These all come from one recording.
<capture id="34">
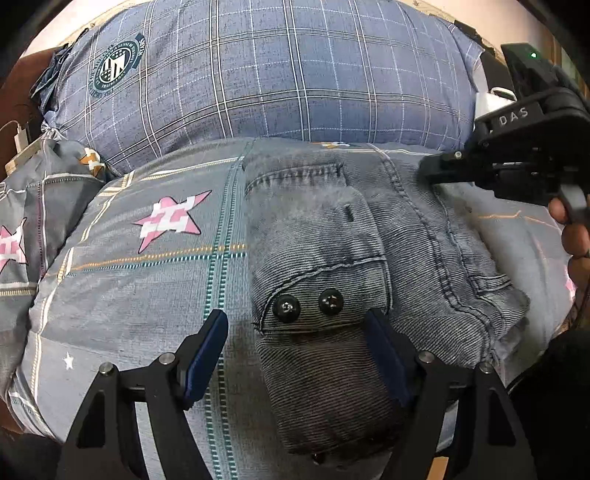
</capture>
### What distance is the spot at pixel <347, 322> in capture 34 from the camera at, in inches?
4.4 in.

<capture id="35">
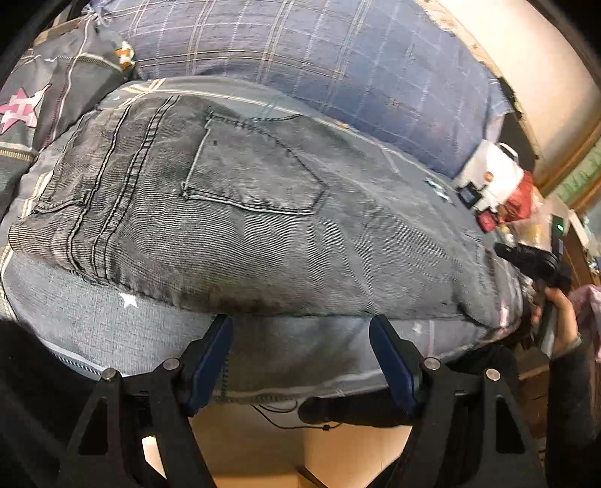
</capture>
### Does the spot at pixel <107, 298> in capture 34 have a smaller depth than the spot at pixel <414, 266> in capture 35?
Yes.

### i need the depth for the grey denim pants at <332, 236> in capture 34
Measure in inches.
4.9 in.

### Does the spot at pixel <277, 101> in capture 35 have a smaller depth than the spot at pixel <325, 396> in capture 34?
No.

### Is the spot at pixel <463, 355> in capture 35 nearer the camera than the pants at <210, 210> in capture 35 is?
No.

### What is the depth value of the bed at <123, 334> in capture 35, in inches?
4.3 in.

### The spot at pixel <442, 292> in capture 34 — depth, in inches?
4.4 in.

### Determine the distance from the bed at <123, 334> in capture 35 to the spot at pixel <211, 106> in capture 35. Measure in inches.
8.6 in.

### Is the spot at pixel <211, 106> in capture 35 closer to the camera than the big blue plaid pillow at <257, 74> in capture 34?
Yes.

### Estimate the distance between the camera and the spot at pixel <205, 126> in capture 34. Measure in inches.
14.5 in.

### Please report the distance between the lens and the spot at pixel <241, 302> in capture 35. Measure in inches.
5.3 in.

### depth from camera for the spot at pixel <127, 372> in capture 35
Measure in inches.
4.0 in.

